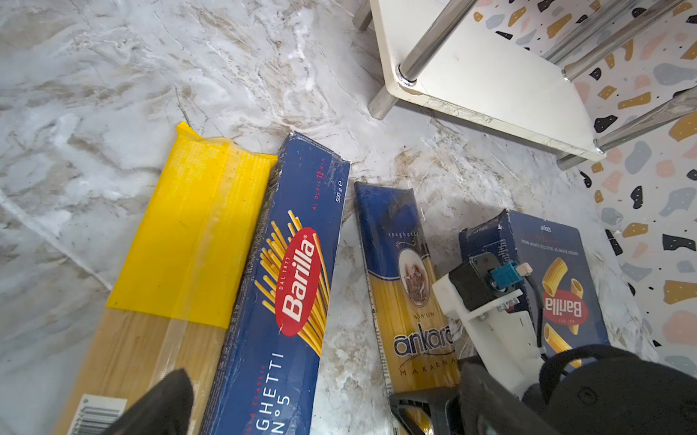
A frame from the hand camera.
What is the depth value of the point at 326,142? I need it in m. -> 0.339 m
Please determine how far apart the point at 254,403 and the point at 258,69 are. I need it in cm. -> 31.4 cm
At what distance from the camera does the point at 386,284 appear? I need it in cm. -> 28.0 cm
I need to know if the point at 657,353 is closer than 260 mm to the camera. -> no
